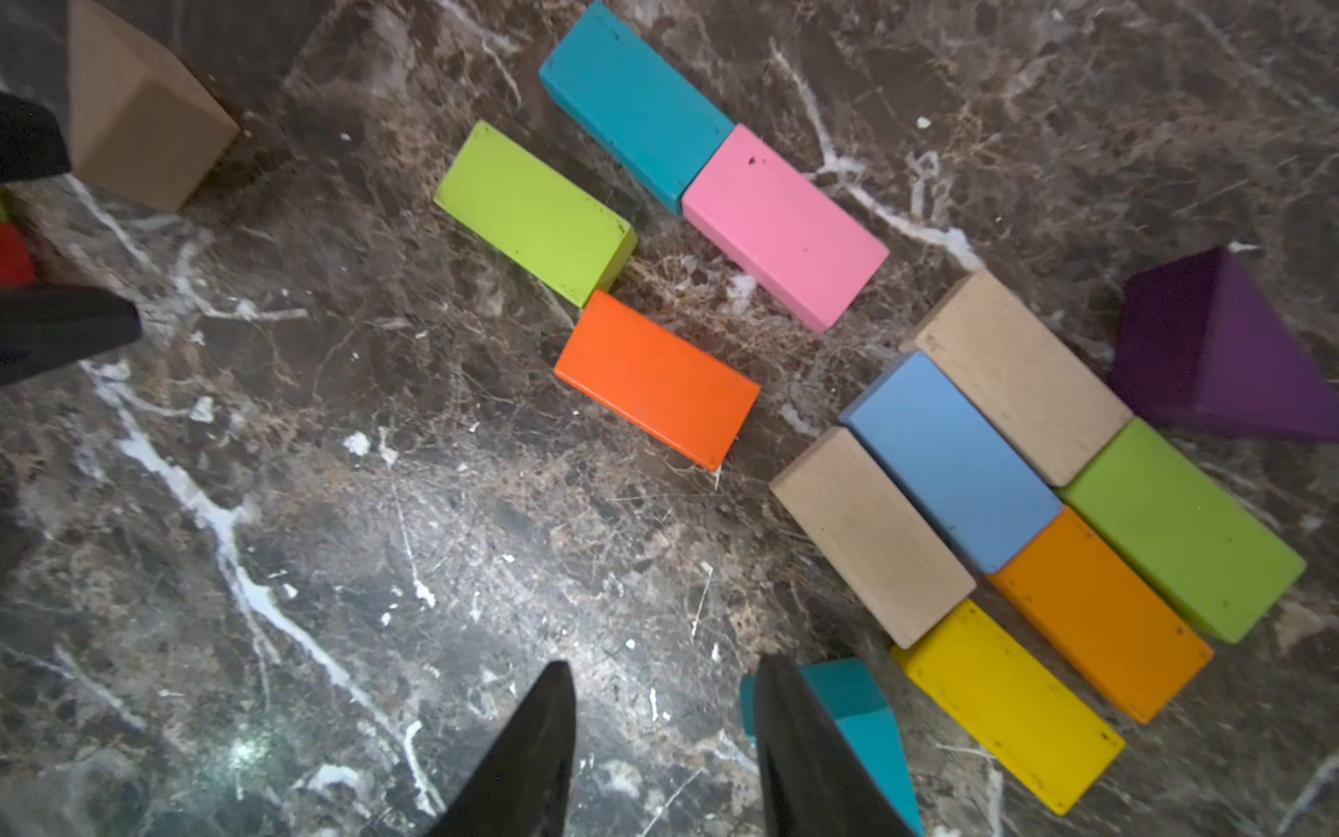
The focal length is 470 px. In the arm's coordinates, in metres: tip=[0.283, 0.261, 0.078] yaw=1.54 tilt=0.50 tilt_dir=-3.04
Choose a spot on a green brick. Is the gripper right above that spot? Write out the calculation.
Green brick: at (523, 207)
Where the gripper would land: (684, 579)
Gap right in the image: about -0.053 m
Gap up in the image: about 0.114 m
Image right, in the arm's axes = (cos(yaw), sin(yaw)) = (cos(1.54), sin(1.54)) = (0.031, 1.000)
Image up, in the arm's axes = (-sin(yaw), cos(yaw)) = (-1.000, 0.031)
Move = gap right * image right + gap up * image up = -0.053 * (0.031, 1.000) + 0.114 * (-1.000, 0.031) = (-0.116, -0.049) m
Target = tip + move = (0.283, 0.261) + (-0.116, -0.049) = (0.167, 0.212) m
Length of the move = sqrt((-0.116)^2 + (-0.049)^2) = 0.126 m
Lined up (within 0.02 m)? 0.126 >= 0.02, so no
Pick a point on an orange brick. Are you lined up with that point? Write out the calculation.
Orange brick: at (1085, 600)
Where the gripper would land: (684, 579)
Gap right in the image: about 0.119 m
Gap up in the image: about 0.002 m
Image right, in the arm's axes = (cos(yaw), sin(yaw)) = (cos(1.54), sin(1.54)) = (0.031, 1.000)
Image up, in the arm's axes = (-sin(yaw), cos(yaw)) = (-1.000, 0.031)
Move = gap right * image right + gap up * image up = 0.119 * (0.031, 1.000) + 0.002 * (-1.000, 0.031) = (0.002, 0.119) m
Target = tip + move = (0.283, 0.261) + (0.002, 0.119) = (0.285, 0.380) m
Length of the move = sqrt(0.002^2 + 0.119^2) = 0.119 m
Lined up (within 0.02 m)? 0.119 >= 0.02, so no
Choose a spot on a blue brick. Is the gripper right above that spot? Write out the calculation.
Blue brick: at (607, 77)
Where the gripper would land: (684, 579)
Gap right in the image: about -0.025 m
Gap up in the image: about 0.153 m
Image right, in the arm's axes = (cos(yaw), sin(yaw)) = (cos(1.54), sin(1.54)) = (0.031, 1.000)
Image up, in the arm's axes = (-sin(yaw), cos(yaw)) = (-1.000, 0.031)
Move = gap right * image right + gap up * image up = -0.025 * (0.031, 1.000) + 0.153 * (-1.000, 0.031) = (-0.154, -0.020) m
Target = tip + move = (0.283, 0.261) + (-0.154, -0.020) = (0.129, 0.241) m
Length of the move = sqrt((-0.154)^2 + (-0.020)^2) = 0.155 m
Lined up (within 0.02 m)? 0.155 >= 0.02, so no
